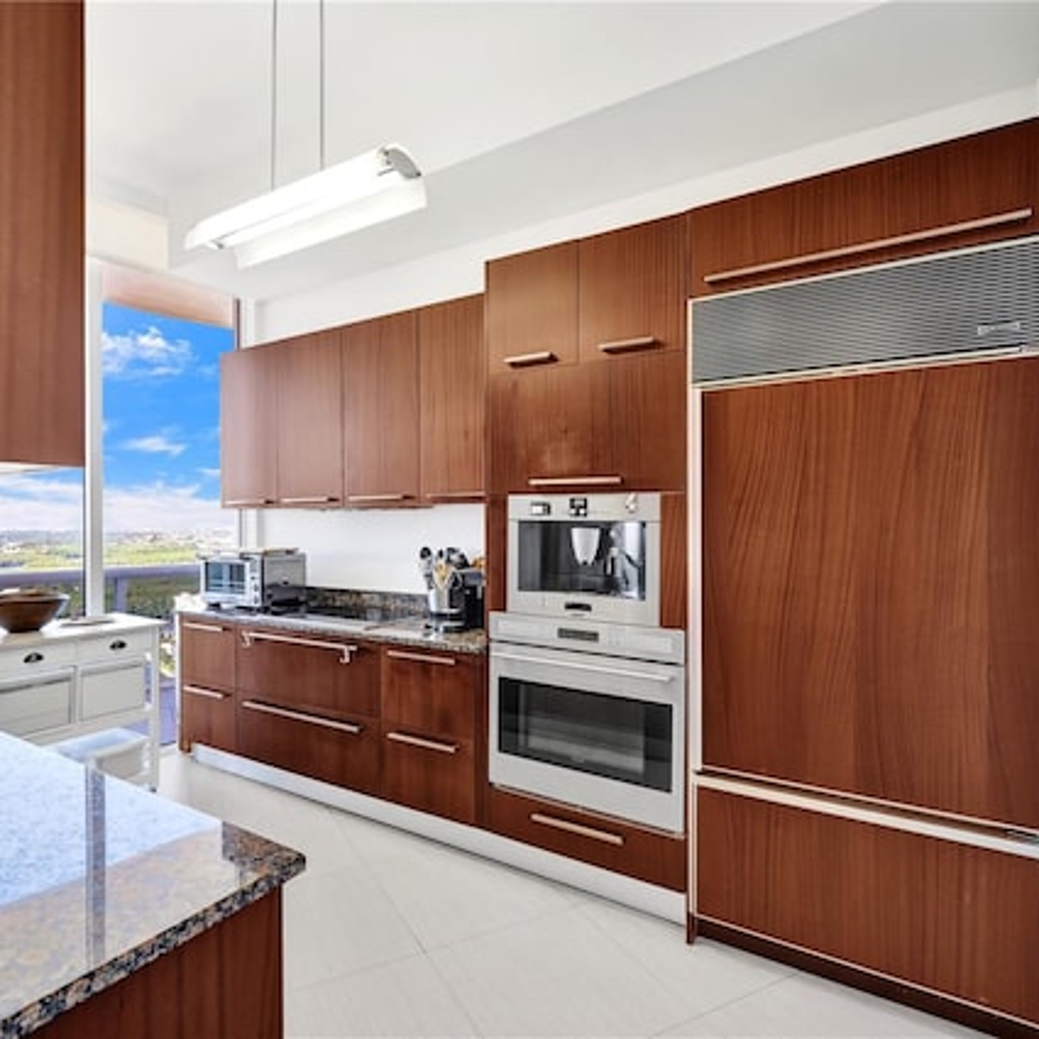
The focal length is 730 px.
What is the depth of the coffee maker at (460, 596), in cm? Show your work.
Edges: (457, 569), (457, 631)
True size ≈ 28.3 cm
Size in pixels = 631 - 569 = 62 px
Depth = focal length * true size / size in pixels = 730 * 28.3 / 62 = 333.2 cm
